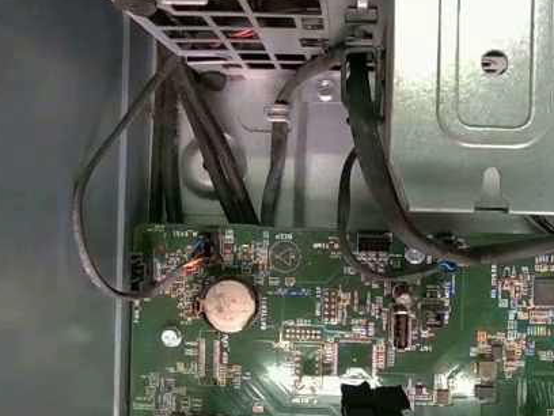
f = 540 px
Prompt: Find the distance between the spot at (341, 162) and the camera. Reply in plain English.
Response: Maybe 22.2 centimetres.

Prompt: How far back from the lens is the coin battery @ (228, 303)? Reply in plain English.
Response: Its depth is about 20.8 centimetres.

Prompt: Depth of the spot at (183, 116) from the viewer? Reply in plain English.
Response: I'd say 23.2 centimetres.

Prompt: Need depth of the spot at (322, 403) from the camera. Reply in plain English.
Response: Close to 21.0 centimetres.

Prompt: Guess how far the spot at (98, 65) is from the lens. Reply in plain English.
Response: Estimated at 19.3 centimetres.

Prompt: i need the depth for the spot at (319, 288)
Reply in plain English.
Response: The depth is 21.0 centimetres.

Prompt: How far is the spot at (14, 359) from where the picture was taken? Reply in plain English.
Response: Looks like 15.3 centimetres.

